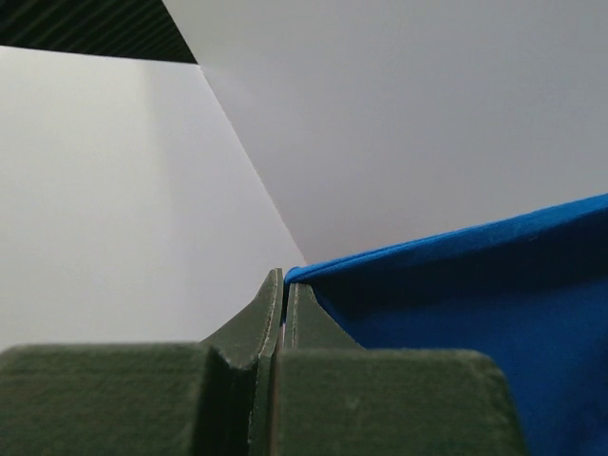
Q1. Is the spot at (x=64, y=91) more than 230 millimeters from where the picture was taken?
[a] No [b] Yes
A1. b

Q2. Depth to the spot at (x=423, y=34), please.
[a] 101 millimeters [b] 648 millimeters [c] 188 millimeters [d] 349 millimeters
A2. b

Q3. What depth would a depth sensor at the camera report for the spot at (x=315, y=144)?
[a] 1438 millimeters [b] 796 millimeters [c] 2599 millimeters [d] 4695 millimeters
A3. b

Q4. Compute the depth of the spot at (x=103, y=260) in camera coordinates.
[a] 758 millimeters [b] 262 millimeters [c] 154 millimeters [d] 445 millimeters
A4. d

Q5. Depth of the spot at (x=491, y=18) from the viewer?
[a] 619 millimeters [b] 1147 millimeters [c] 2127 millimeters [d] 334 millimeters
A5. a

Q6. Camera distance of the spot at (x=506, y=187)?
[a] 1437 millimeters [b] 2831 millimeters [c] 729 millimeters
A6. c

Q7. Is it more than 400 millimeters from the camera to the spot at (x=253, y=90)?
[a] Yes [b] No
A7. a

